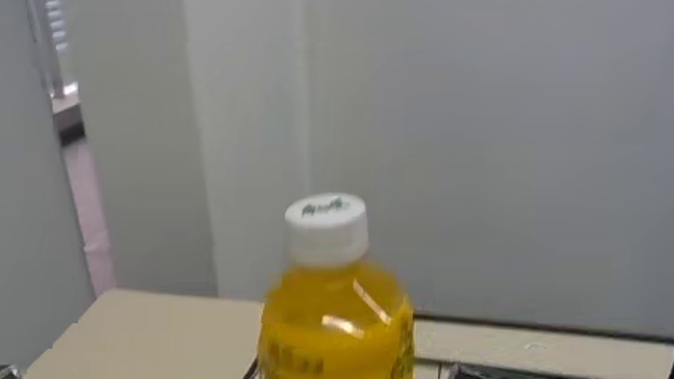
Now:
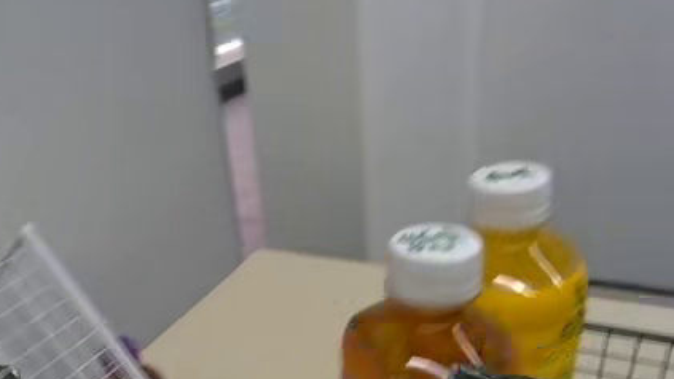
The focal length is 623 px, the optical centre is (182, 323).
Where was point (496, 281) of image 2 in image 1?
[324, 334]
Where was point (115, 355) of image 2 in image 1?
out of view
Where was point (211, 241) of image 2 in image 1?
[58, 285]
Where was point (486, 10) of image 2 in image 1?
[313, 55]
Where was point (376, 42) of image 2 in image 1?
[212, 82]
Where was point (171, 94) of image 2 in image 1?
[4, 133]
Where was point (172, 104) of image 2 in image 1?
[7, 143]
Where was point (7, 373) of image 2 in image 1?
on the gripper
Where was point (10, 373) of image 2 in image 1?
on the gripper
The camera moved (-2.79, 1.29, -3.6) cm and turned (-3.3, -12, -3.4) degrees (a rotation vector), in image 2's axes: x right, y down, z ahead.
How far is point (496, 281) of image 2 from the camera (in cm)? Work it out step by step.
Match in image 1: (324, 334)
Lens distortion: small
Without the rotation = (324, 334) rotated by (3.3, 12, 3.4) degrees = (471, 311)
Parallax in y = 311 − 281 = 30 px
Pixels from centre = 311 − 323 = -12 px
Depth = (focal length × move down − pixels from centre × move ahead) / parallax = (623 × 1.29 − (-12) × (-3.6)) / 30 = (803.67 − 43.2) / 30 = 760.47 / 30 = 25.3 cm
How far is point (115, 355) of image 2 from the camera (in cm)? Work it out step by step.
Match in image 1: out of view, so can't triangulate
Depth ≈ 35.0 cm
